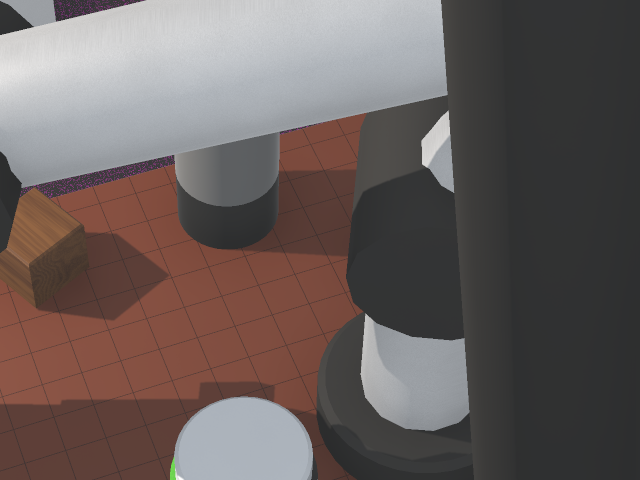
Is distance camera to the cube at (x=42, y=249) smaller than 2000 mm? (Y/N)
Y.
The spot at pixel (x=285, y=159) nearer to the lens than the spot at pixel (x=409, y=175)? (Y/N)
N.
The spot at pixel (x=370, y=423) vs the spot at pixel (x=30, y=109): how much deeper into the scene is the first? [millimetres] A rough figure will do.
Roughly 207 mm.
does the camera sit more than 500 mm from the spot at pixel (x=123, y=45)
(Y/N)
Y.
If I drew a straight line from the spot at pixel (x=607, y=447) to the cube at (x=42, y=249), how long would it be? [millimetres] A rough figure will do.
Roughly 492 mm.
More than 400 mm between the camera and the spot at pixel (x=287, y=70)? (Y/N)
Y.
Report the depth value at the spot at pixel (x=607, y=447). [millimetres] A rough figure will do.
Roughly 552 mm.
